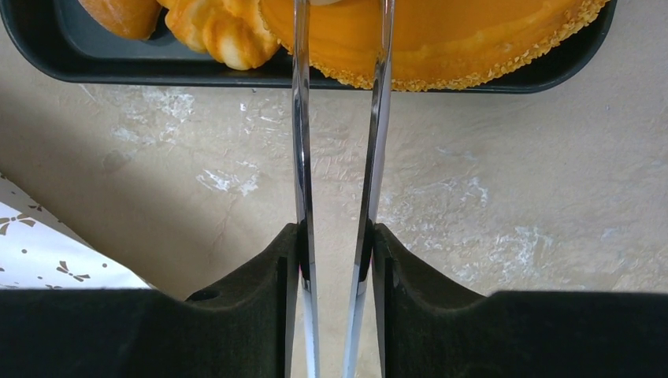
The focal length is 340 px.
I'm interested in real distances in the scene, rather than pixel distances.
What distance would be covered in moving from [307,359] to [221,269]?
3.80 inches

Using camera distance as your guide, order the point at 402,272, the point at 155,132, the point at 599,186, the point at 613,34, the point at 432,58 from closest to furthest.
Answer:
the point at 402,272 < the point at 432,58 < the point at 613,34 < the point at 599,186 < the point at 155,132

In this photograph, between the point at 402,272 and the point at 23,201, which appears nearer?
the point at 402,272

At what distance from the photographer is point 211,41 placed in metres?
0.192

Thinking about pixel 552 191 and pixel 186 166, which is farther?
pixel 186 166

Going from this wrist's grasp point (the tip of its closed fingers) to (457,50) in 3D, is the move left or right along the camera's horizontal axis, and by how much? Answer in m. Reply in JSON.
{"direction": "right", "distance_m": 0.051}

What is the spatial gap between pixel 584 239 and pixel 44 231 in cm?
33.8

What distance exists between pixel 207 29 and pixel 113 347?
0.199 metres

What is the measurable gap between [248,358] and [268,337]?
0.038 ft

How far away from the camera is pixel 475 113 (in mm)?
212

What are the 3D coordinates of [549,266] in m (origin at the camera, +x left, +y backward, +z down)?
(-0.147, -0.237, 0.051)

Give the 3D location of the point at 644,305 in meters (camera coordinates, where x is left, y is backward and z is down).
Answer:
(-0.030, -0.033, 0.011)

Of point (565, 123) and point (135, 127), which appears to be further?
point (135, 127)

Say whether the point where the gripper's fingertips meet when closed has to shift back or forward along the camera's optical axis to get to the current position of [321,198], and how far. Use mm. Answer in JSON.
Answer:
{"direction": "forward", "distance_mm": 90}

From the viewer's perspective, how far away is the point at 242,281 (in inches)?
3.28

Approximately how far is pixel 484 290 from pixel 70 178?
32.2cm

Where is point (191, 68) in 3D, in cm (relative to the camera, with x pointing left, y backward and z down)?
(9.3, -21.0, -7.8)

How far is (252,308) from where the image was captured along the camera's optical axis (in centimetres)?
6.1

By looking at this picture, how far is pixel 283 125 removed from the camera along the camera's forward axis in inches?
8.94

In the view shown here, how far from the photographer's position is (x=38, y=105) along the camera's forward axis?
0.241 meters

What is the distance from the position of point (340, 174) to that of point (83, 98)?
0.619 ft

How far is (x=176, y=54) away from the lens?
0.716 ft

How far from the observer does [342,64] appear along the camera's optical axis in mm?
161

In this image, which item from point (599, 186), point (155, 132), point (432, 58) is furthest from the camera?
point (155, 132)

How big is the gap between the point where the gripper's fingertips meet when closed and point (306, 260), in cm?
2.1

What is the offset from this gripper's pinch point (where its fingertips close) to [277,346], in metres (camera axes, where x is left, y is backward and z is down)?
(0.014, 0.067, 0.021)

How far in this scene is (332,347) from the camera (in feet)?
0.910
